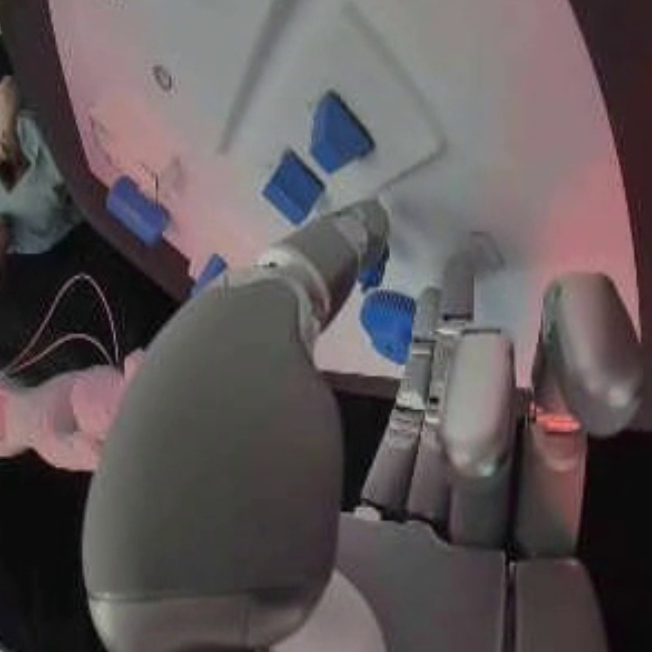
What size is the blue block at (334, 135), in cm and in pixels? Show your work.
Actual size ~ 1.8 cm
Edge pixels: (316, 110), (352, 159)
Apparent size = sqrt((352 - 316)**2 + (159 - 110)**2) = 61 px
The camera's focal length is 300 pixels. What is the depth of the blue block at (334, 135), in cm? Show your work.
Depth = focal length * actual size / apparent size = 300 * 1.8 / 61 = 8.9 cm
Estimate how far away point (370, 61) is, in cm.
7.7
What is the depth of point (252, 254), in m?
0.24
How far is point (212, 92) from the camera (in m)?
0.11
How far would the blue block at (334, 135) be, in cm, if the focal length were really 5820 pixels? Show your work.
Depth = focal length * actual size / apparent size = 5820 * 1.8 / 61 = 171.7 cm
